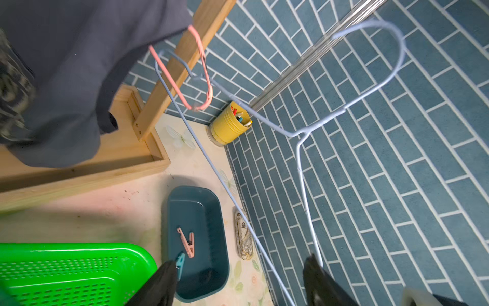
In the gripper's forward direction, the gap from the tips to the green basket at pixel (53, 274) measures 4.1 inches.
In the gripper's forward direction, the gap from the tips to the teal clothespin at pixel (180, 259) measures 8.6 inches.
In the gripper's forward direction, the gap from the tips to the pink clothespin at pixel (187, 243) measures 9.9 inches.
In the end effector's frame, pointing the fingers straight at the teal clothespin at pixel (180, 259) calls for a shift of 5.7 inches left and 11.9 inches down.
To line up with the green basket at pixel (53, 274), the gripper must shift left.
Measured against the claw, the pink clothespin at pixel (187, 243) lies left.
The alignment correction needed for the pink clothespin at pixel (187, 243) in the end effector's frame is 5.3 inches left and 11.3 inches down.
